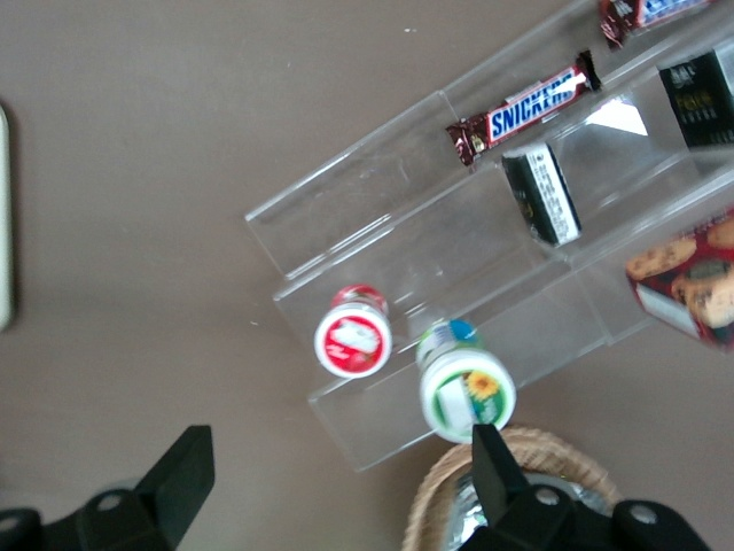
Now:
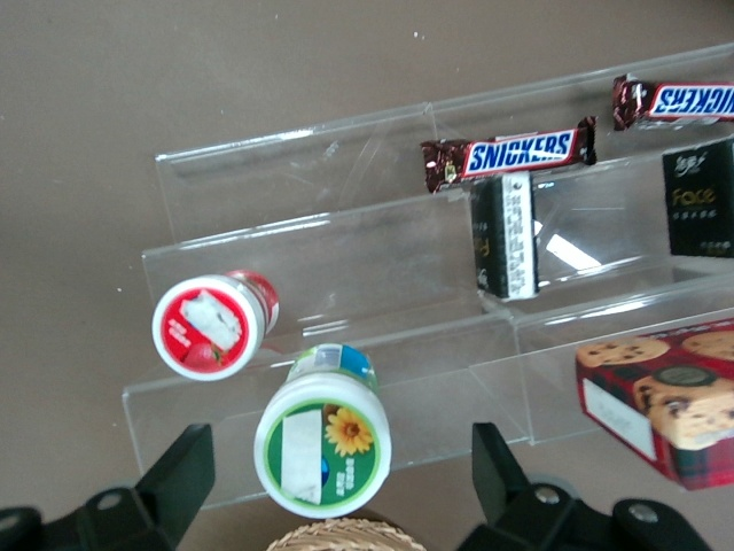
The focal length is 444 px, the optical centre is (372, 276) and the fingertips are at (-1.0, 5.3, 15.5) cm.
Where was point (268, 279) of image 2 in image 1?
[370, 285]
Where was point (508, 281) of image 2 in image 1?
[555, 232]
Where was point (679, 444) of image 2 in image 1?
[712, 325]
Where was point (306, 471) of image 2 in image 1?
[462, 417]
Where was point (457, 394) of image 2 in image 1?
[542, 326]
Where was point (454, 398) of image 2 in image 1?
[541, 329]
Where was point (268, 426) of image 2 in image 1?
[430, 398]
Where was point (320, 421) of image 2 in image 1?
[460, 385]
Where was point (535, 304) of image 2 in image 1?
[582, 240]
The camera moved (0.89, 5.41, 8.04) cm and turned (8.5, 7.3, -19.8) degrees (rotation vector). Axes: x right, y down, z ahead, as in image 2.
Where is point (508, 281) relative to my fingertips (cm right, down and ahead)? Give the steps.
Match in image 1: (555, 232)
Lens distortion: small
With the camera's turn undone = (555, 232) rotated by (-8.5, -7.3, 19.8) degrees = (486, 350)
Parallax in y = 350 - 281 = 69 px
Pixels from centre = 350 - 276 = 74 px
Depth = (focal length * move down - pixels from centre * move ahead) / parallax = (444 * 5.41 - 74 * 8.04) / 69 = (2402.04 - 594.96) / 69 = 1807.08 / 69 = 26.2 cm
Right of the camera = (x - centre x) * depth / focal length = (508 - 372) * 26.2 / 444 = 8.0 cm
Down from the camera = (y - centre y) * depth / focal length = (281 - 276) * 26.2 / 444 = 0.3 cm
Offset = (right, down, depth) - fingertips = (8.0, 0.3, 26.2) - (-1.0, 5.3, 15.5) = (9.0, -5.0, 10.7) cm
Would closing now pinch that exact spot? no
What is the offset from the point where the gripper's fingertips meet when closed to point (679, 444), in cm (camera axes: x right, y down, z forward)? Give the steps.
Match in image 1: (712, 325)
Lens distortion: small
With the camera's turn undone = (712, 325) rotated by (-8.5, -7.3, 19.8) degrees = (598, 486)
Parallax in x = 598 - 679 = -81 px
Pixels from centre = 598 - 372 = 226 px
Depth = (focal length * move right - pixels from centre * move ahead) / parallax = (444 * 0.89 - 226 * 8.04) / (-81) = (395.16 - 1817.04) / (-81) = -1421.88 / (-81) = 17.6 cm
Right of the camera: about 12.4 cm
Down from the camera: about 6.7 cm
Offset = (right, down, depth) - fingertips = (12.4, 6.7, 17.6) - (-1.0, 5.3, 15.5) = (13.4, 1.4, 2.1) cm
Would closing now pinch that exact spot? no
